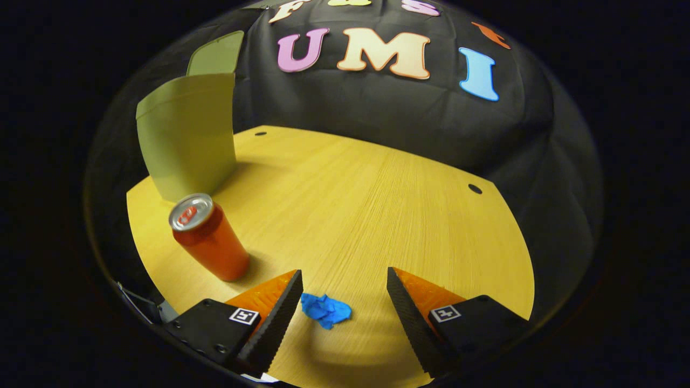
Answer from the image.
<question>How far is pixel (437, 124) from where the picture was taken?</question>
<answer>Estimated at 48.8 cm.</answer>
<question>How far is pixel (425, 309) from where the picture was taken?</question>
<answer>Estimated at 8.0 cm.</answer>
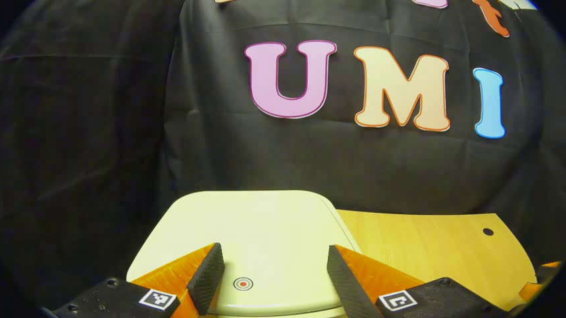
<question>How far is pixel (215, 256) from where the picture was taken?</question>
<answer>Estimated at 12.7 cm.</answer>
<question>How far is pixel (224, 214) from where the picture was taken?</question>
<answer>Estimated at 21.5 cm.</answer>
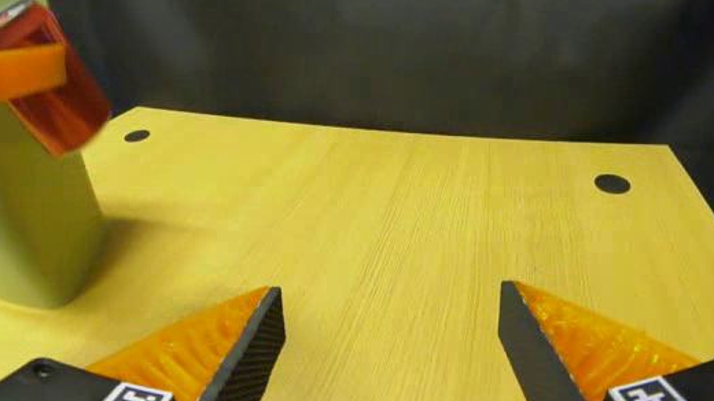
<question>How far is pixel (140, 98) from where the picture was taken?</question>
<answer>Estimated at 92.4 cm.</answer>
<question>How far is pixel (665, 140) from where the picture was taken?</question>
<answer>Estimated at 65.0 cm.</answer>
